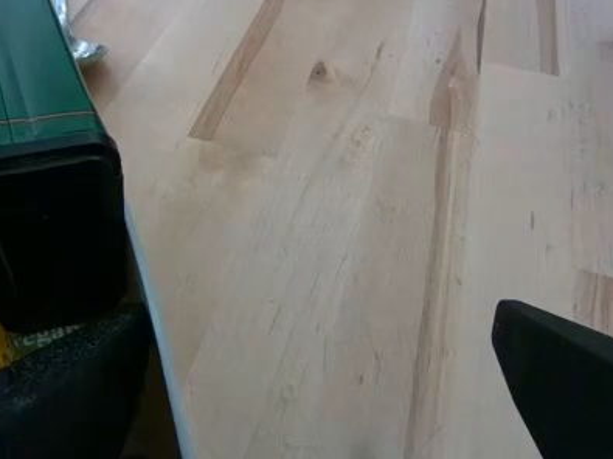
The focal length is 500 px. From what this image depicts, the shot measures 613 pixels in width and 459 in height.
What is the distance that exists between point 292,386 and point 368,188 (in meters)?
0.098

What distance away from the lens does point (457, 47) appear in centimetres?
29.9

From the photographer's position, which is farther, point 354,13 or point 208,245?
point 354,13

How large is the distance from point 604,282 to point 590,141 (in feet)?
0.278

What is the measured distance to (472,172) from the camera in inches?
9.53

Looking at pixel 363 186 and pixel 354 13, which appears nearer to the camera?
pixel 363 186

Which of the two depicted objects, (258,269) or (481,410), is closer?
(481,410)

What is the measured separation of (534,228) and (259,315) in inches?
5.02

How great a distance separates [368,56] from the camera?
0.284 meters

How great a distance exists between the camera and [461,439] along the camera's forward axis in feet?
0.566

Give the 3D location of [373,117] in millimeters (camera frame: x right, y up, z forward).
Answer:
(33, 57, 257)

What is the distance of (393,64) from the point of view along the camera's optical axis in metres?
0.283

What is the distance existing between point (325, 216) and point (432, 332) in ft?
0.214

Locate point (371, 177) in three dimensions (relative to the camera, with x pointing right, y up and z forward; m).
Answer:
(0.030, 0.024, 0.235)

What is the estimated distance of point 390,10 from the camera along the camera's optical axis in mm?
313

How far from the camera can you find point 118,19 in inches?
10.94

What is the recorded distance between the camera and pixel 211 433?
165 mm
